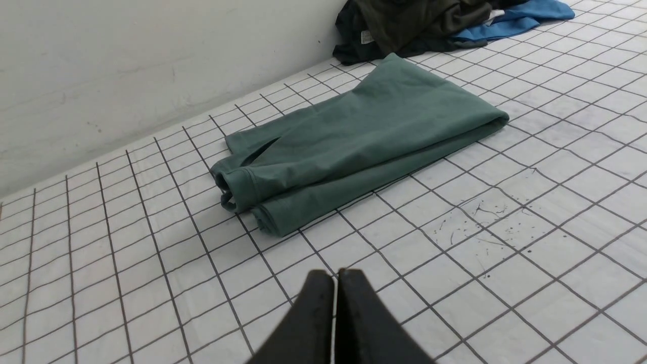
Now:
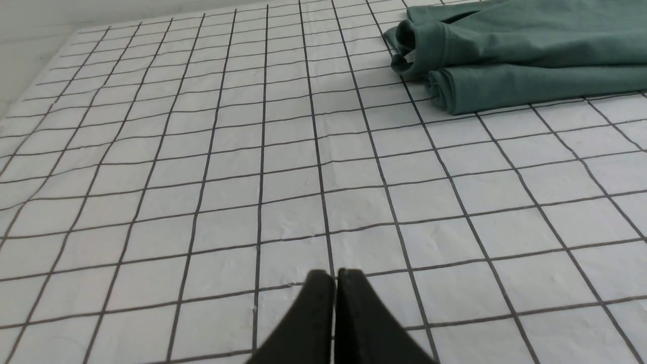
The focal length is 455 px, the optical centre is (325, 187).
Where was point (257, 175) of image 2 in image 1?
[126, 356]
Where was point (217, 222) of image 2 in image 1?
out of view
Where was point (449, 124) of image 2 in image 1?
[281, 246]
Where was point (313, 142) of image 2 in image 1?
[171, 303]
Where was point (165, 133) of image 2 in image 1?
[25, 342]
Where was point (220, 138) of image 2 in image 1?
[82, 329]
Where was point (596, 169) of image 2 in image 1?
[390, 255]
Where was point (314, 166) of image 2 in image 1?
[177, 328]
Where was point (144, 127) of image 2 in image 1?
[3, 341]
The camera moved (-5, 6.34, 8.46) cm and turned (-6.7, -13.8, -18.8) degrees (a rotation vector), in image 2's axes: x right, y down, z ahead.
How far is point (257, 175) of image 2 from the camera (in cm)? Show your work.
In image 1: (126, 356)
Lens distortion: small
With the camera's turn undone = (126, 356) rotated by (6.7, 13.8, 18.8) degrees = (218, 240)
Disparity in y = 240 − 175 = 65 px
Pixels from centre = 240 − 187 = 53 px
Depth = (focal length × move down − pixels from centre × move ahead) / disparity = (455 × 6.34 − 53 × 8.46) / 65 = (2884.7 − 448.38) / 65 = 2436.32 / 65 = 37.5 cm
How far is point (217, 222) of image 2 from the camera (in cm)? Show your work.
In image 1: out of view, so can't triangulate
Depth by eye ≈ 33.4 cm
